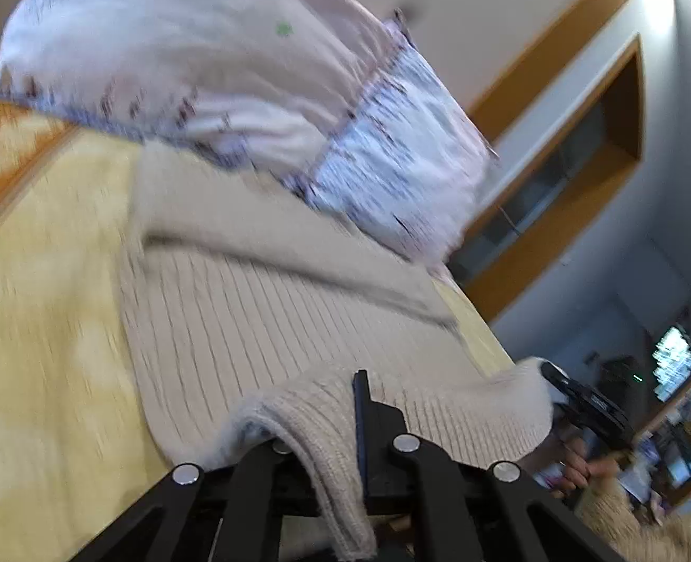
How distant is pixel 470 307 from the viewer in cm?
79.3

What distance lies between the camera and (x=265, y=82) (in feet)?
1.168

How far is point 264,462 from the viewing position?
2.79 inches

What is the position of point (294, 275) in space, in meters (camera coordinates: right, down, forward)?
(-0.050, -0.006, 0.317)

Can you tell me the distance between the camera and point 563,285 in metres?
2.034

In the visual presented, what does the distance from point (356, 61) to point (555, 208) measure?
1.770 metres

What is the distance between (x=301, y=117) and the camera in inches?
16.97

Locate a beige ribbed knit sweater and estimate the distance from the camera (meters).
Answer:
(253, 327), 0.220 meters

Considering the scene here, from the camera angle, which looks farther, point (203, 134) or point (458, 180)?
point (458, 180)

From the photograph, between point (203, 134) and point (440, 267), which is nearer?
point (203, 134)

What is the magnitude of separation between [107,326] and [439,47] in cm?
73.0

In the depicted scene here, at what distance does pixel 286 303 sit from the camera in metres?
0.271

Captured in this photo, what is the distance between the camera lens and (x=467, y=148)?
25.18 inches

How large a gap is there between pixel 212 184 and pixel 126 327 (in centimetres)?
22.9

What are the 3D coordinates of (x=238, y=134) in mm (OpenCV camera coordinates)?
(-139, -193, 376)

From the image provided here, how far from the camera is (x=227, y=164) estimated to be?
15.71 inches

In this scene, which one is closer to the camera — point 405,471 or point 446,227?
point 405,471

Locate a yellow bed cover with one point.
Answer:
[32, 338]

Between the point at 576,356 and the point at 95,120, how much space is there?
16.104 feet
